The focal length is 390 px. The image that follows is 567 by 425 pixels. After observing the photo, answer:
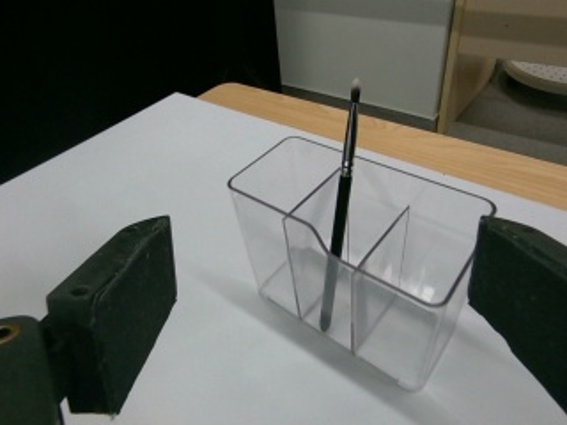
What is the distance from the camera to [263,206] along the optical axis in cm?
20.4

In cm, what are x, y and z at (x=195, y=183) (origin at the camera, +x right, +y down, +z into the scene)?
(-9.0, -3.0, 39.7)

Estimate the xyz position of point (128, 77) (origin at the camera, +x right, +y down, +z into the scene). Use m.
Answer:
(-0.539, -0.472, 1.342)

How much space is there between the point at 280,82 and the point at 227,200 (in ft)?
4.441

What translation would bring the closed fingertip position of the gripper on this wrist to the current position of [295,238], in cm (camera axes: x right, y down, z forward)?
(-0.4, 0.7, 8.9)

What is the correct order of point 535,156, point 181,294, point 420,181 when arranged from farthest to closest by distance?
point 535,156
point 181,294
point 420,181

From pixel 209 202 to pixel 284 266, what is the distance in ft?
0.533

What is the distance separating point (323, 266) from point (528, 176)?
0.287 meters

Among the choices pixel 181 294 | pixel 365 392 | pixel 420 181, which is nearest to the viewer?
pixel 420 181

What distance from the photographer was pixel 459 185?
34.2cm

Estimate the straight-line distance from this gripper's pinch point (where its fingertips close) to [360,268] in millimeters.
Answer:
78

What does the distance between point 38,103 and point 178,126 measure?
0.908 m

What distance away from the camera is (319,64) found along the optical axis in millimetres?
1587

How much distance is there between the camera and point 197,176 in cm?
40.5

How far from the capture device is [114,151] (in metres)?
0.463

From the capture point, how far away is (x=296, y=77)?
66.55 inches

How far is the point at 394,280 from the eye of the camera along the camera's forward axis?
242 millimetres

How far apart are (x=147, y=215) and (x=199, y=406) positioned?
195 mm

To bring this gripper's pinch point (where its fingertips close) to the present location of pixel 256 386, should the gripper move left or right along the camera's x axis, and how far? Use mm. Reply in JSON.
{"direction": "left", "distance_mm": 27}

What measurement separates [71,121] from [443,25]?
1.242 meters

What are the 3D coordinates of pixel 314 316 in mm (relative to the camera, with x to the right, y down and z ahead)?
(20, 65, 241)

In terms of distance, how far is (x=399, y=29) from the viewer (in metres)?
1.318

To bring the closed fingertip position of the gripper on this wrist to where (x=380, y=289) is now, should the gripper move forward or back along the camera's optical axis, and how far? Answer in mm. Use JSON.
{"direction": "forward", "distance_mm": 64}

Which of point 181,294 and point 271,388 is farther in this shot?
point 181,294

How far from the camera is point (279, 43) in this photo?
163.6 centimetres
